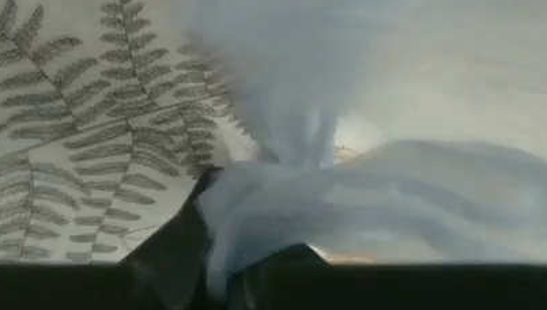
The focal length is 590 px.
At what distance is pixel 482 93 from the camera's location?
17.8 centimetres

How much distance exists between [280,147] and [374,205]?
0.044 meters

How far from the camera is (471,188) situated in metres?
0.200

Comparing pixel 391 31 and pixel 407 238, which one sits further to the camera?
pixel 407 238

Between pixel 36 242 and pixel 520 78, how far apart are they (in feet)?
0.480

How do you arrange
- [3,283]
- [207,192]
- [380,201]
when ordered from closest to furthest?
[3,283] < [207,192] < [380,201]

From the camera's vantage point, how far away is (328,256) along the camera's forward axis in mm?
182

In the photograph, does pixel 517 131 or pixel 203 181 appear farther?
pixel 517 131

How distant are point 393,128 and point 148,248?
101 millimetres

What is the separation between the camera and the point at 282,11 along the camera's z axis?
0.474 ft

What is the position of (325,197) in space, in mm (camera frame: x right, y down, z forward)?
(15, 12, 178)

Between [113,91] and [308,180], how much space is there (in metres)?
0.063

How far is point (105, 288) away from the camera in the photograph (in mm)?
34

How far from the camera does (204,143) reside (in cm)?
15.1

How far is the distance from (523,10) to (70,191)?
136mm

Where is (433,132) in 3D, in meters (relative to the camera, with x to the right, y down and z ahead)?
(0.048, -0.007, 0.180)

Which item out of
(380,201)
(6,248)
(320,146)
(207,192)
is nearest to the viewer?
(207,192)

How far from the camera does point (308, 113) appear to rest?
0.160 m

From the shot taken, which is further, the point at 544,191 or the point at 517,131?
the point at 544,191

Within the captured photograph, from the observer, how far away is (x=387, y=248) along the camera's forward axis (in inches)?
7.62

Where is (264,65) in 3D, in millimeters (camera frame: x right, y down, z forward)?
(-2, -23, 149)

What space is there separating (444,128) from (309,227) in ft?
0.167

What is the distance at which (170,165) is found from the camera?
15.0cm
